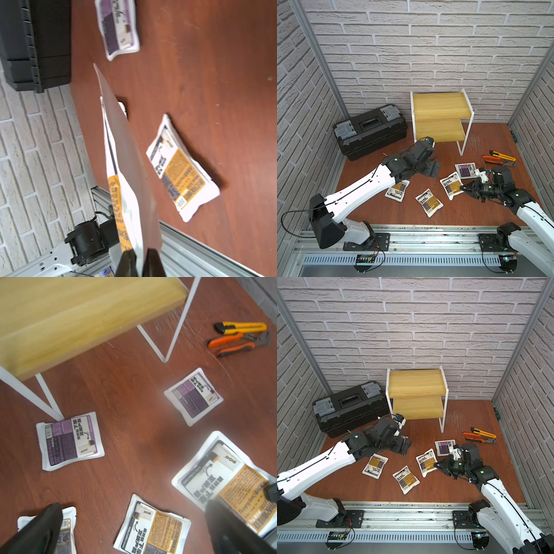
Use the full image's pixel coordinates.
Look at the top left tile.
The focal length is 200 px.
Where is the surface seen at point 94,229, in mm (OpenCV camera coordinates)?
(-112, 215, 491)

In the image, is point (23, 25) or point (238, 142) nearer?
point (238, 142)

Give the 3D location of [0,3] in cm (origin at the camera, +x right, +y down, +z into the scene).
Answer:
(-27.3, -24.9, 41.0)

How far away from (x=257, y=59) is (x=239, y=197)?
0.128 m

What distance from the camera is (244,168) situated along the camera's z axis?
7.64 inches

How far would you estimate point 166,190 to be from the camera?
32.6 cm

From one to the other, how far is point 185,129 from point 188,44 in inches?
3.58

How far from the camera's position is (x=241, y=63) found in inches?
6.88

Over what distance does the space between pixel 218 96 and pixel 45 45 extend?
473mm

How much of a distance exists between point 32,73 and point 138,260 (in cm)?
60.6

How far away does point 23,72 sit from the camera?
21.82 inches

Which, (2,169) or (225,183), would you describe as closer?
(225,183)

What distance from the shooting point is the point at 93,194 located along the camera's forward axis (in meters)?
0.818

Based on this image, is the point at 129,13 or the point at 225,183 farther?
the point at 129,13

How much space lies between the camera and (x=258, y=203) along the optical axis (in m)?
0.190

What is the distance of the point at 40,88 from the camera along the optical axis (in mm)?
612

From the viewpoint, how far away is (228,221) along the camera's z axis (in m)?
0.229
